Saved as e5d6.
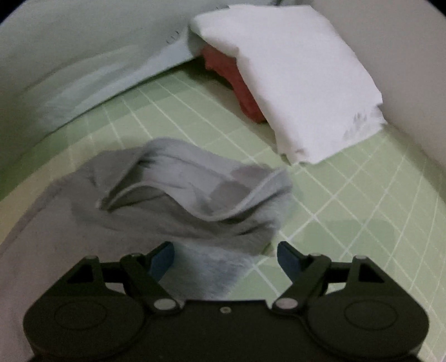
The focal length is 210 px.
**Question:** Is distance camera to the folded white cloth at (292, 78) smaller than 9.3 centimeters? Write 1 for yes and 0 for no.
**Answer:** 0

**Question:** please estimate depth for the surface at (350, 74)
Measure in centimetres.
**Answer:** 24.7

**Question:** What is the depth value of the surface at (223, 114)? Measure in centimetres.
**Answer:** 29.2

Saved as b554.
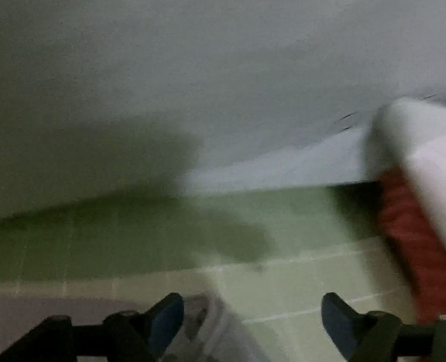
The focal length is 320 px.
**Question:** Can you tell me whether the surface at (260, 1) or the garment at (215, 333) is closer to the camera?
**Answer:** surface at (260, 1)

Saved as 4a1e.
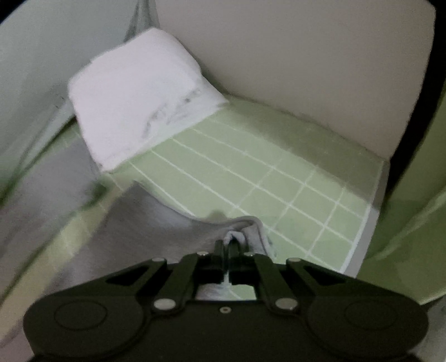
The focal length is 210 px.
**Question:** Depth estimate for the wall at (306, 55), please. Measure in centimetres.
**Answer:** 24.8

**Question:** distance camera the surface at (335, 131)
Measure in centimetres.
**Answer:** 30.6

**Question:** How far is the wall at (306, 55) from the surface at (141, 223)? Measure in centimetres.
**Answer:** 33.4

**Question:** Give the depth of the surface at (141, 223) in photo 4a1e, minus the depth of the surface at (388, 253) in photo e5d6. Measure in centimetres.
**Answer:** 7.0

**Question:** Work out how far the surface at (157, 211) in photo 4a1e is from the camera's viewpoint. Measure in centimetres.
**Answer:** 24.3

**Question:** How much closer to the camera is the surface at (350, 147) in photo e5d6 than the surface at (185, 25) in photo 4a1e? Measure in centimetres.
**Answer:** 9.0

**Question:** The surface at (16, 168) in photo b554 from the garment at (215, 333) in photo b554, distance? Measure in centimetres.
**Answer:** 17.8

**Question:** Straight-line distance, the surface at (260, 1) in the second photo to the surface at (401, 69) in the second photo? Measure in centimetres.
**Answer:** 12.6

